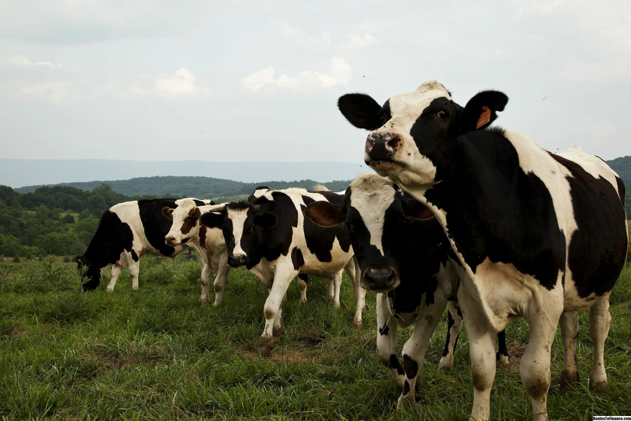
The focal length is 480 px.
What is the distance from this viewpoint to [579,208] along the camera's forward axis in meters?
3.38

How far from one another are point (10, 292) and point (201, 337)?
604 centimetres

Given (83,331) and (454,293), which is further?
(83,331)

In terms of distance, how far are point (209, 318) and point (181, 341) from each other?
103 cm

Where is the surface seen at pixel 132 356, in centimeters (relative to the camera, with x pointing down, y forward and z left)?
(170, 561, 213)

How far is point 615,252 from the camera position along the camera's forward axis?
370cm

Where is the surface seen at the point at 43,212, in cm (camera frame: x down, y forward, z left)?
(18, 4759, 2682)

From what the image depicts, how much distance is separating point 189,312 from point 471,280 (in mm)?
5451

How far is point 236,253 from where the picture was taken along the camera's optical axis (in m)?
6.68

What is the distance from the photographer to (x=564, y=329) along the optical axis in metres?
4.36

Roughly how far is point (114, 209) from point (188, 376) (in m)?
8.61

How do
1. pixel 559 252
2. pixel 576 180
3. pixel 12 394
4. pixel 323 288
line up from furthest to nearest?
pixel 323 288 > pixel 12 394 > pixel 576 180 > pixel 559 252

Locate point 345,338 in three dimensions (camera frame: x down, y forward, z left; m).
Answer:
(1.70, 6.41, -0.40)

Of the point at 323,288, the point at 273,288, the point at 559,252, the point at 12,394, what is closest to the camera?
the point at 559,252

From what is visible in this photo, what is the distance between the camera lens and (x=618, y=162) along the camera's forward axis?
3541 centimetres

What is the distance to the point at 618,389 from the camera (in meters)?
3.83

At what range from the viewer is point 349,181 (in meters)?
5.46

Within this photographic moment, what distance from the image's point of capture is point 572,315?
4.39 meters

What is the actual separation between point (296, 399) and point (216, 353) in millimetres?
1821

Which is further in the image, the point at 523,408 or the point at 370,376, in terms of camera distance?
the point at 370,376

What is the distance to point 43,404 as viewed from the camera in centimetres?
424

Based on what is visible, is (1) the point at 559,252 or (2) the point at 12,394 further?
(2) the point at 12,394

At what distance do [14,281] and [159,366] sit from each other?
294 inches
